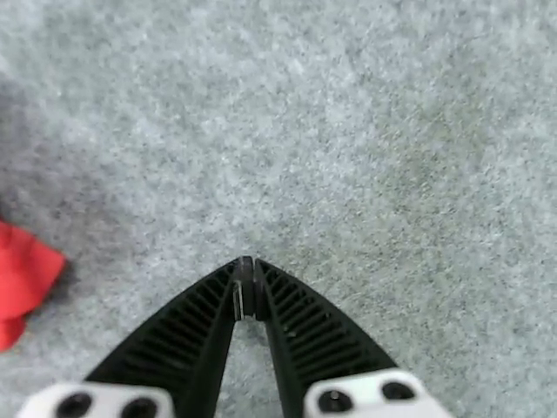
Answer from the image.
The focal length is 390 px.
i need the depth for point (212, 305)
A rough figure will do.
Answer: 11 cm.
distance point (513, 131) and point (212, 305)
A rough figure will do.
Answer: 15 cm.
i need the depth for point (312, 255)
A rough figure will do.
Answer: 17 cm.
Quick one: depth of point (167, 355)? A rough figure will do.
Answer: 9 cm.
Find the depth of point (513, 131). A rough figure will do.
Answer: 17 cm.
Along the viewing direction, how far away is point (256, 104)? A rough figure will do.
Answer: 15 cm.
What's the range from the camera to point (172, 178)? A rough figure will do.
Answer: 15 cm.
